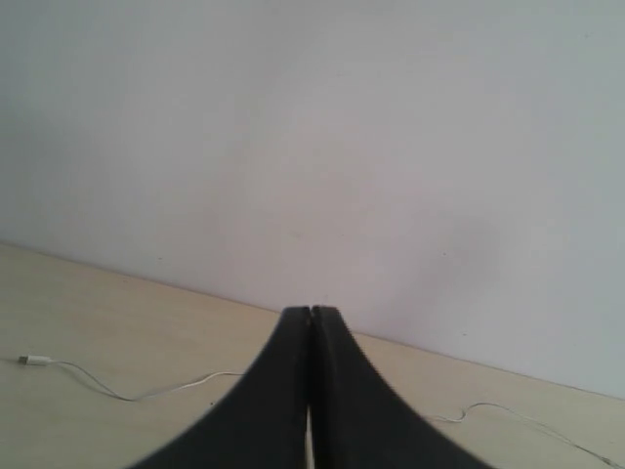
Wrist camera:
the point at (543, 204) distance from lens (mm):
725
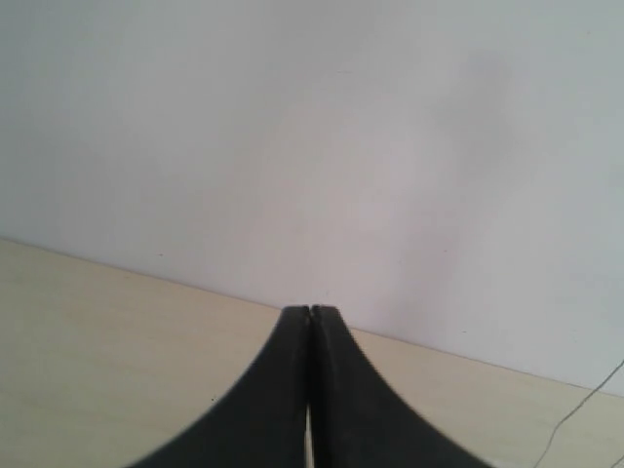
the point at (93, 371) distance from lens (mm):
468
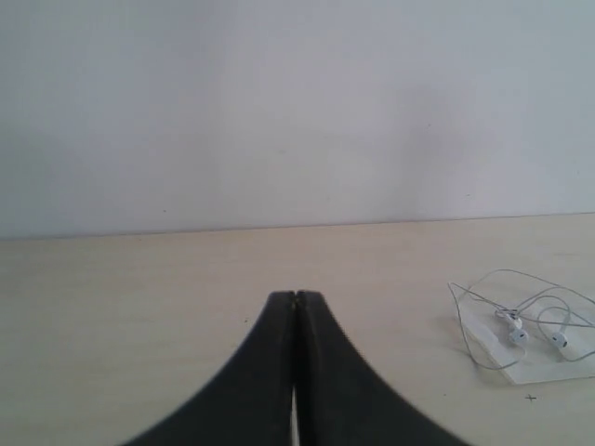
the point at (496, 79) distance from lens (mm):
707
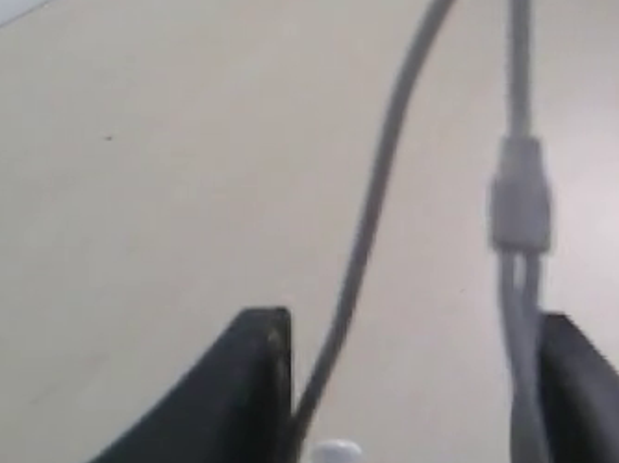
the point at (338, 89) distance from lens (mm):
503
